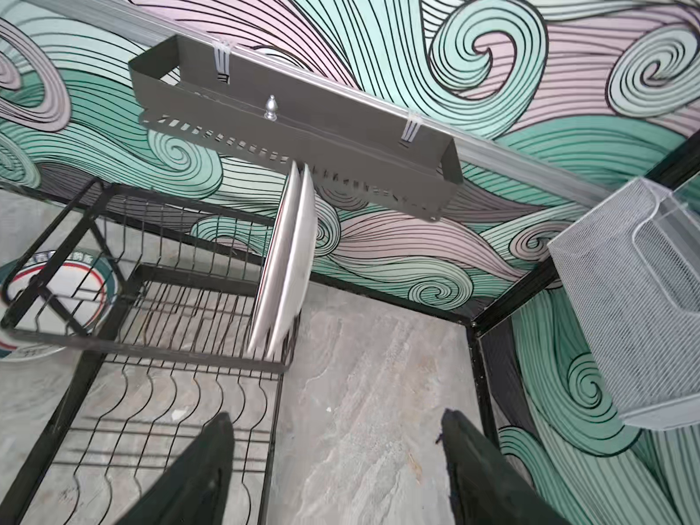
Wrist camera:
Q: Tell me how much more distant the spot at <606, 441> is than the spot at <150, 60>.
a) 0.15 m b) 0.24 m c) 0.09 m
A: a
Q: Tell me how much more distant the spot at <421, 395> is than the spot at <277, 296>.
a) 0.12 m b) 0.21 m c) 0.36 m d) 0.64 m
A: c
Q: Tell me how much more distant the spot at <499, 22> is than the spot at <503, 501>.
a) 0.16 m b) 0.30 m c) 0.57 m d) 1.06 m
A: b
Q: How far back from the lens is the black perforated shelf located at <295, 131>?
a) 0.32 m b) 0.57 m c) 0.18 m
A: a
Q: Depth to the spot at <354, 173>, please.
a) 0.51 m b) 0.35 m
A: b
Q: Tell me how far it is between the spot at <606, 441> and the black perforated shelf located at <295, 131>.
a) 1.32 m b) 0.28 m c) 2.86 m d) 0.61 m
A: d
